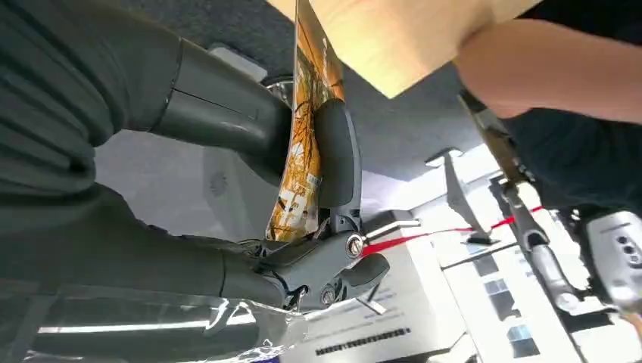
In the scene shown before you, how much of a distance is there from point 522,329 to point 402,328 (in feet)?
5.722

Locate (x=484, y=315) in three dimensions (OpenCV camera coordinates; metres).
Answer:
(2.596, 2.112, 5.196)

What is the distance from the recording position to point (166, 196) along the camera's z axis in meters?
2.355

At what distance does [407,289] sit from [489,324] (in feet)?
4.617

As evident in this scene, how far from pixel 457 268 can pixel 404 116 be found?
410.6 cm

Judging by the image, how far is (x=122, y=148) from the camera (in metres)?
1.683

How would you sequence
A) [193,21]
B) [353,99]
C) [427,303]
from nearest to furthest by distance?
[193,21] < [353,99] < [427,303]

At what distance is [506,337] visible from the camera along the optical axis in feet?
16.174

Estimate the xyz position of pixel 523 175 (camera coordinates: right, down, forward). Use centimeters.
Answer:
(115.6, -4.6, 186.4)

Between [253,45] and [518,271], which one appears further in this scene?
[518,271]

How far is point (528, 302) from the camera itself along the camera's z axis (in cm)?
480.1

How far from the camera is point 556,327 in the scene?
14.885ft

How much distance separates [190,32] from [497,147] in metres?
1.794

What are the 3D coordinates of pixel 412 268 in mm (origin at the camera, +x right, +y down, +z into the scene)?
(1422, 1326, 5141)

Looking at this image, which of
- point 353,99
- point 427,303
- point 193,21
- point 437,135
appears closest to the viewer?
point 193,21

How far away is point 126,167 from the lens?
1.849 m

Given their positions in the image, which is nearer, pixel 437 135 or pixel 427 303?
pixel 437 135

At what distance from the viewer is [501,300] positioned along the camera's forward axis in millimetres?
5057

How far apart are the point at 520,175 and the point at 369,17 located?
1.889 meters

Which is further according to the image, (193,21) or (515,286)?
(515,286)

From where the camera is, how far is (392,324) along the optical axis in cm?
521.5

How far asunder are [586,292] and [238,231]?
155.2cm

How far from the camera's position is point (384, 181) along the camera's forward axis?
3879 millimetres
